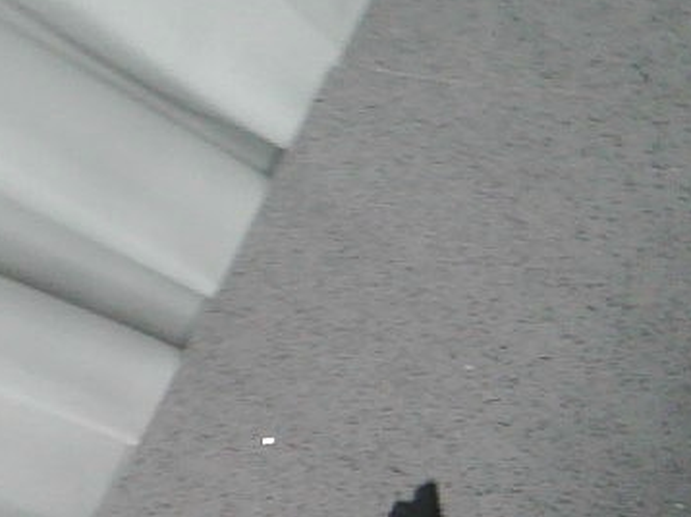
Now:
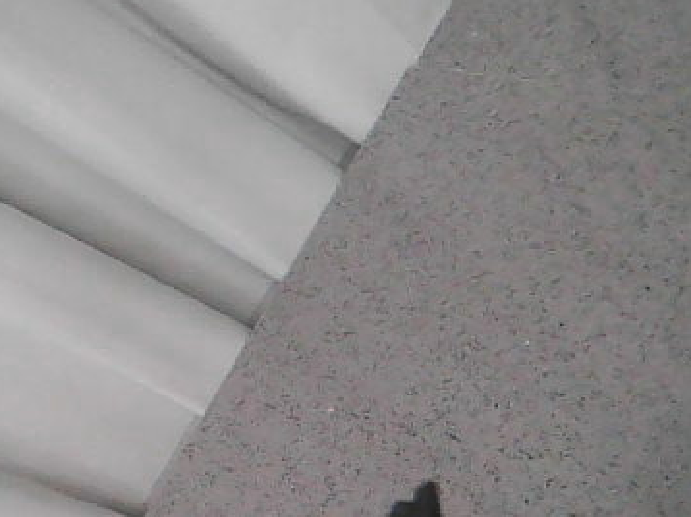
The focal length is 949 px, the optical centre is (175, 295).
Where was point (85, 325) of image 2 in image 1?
[1, 369]
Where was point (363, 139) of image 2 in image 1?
[289, 145]
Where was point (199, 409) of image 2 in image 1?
[133, 441]
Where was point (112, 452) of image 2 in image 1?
[41, 493]
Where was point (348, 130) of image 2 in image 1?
[272, 135]
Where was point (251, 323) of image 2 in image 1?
[182, 345]
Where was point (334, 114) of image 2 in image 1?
[256, 120]
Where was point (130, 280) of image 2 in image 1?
[47, 315]
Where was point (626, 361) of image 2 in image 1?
[572, 388]
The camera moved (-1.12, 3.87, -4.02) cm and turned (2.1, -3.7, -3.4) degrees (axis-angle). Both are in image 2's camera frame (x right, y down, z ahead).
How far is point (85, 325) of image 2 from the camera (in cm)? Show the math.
In image 1: (1, 369)
Lens distortion: small
Without the rotation = (1, 369) rotated by (-2.1, 3.7, 3.4) degrees = (58, 395)
Parallax in y = 395 - 325 = 70 px
Pixels from centre = 395 - 295 = 100 px
Depth = (focal length * move down - pixels from centre * move ahead) / parallax = (949 * 3.87 - 100 * (-4.02)) / 70 = (3672.63 - (-402)) / 70 = 4074.63 / 70 = 58.2 cm
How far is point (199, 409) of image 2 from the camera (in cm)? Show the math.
In image 1: (133, 441)
Lens distortion: small
Without the rotation = (133, 441) rotated by (-2.1, 3.7, 3.4) degrees = (185, 476)
Parallax in y = 476 - 409 = 67 px
Pixels from centre = 476 - 295 = 181 px
Depth = (focal length * move down - pixels from centre * move ahead) / parallax = (949 * 3.87 - 181 * (-4.02)) / 67 = (3672.63 - (-727.62)) / 67 = 4400.25 / 67 = 65.7 cm
